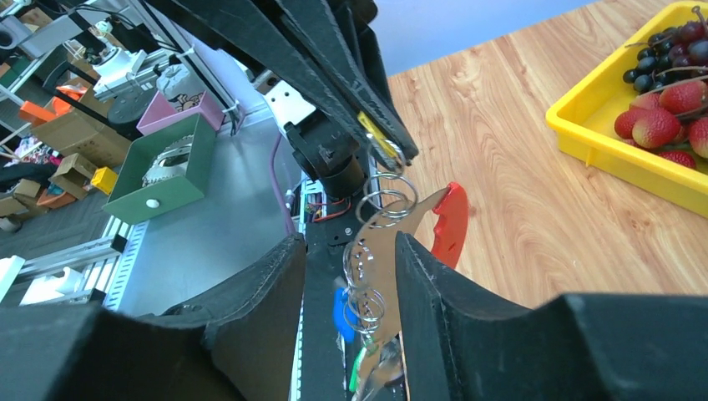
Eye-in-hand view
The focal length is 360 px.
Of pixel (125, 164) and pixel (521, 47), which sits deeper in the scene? pixel (125, 164)
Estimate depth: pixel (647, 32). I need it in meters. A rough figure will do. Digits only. 0.44
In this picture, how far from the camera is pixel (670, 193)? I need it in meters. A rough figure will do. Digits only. 0.37
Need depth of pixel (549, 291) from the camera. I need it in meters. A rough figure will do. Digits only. 0.37
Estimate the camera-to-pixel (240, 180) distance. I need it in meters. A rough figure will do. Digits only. 0.67
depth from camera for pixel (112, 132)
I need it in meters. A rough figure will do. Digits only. 2.54
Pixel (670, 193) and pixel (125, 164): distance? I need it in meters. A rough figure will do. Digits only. 0.90
